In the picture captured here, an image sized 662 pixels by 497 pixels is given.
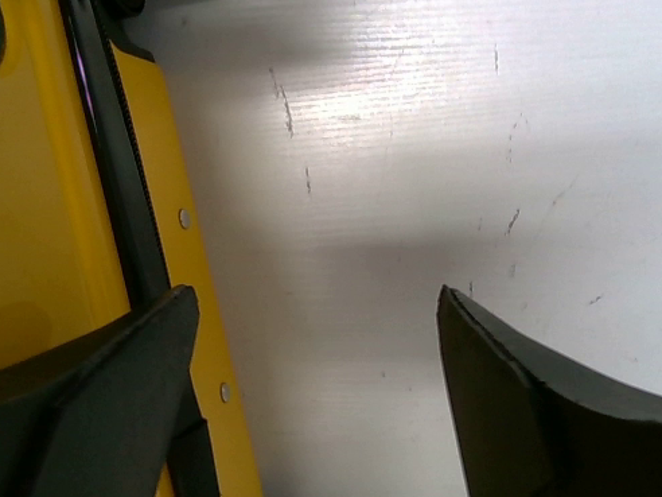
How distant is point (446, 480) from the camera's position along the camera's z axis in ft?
1.00

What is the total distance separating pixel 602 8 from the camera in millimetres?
241

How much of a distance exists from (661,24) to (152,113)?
0.779 ft

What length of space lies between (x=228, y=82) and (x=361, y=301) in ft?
0.44

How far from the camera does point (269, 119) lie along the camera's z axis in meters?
0.27

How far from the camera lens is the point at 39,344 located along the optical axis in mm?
133

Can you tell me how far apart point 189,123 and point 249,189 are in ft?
0.15

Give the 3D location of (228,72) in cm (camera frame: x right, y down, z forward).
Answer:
(-5.2, -8.9, 26.5)

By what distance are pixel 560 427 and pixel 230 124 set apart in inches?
9.22

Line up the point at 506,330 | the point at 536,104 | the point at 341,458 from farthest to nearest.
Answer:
the point at 341,458
the point at 536,104
the point at 506,330

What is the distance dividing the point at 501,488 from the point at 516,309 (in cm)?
19.4

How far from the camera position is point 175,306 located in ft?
0.43

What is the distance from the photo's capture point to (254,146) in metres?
0.27

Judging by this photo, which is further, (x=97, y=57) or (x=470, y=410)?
(x=97, y=57)

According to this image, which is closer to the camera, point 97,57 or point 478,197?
point 97,57

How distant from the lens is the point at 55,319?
0.15 m

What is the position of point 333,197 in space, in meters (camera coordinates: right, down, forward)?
(0.001, -0.027, 0.274)

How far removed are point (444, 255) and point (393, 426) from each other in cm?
10.4

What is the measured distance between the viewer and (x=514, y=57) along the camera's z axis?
250 mm

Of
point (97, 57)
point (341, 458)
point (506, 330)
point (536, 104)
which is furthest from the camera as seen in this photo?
point (341, 458)

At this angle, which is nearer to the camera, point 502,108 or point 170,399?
point 170,399

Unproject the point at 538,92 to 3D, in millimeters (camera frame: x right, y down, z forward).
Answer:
(101, -76, 252)

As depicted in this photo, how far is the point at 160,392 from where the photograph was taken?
0.12 meters
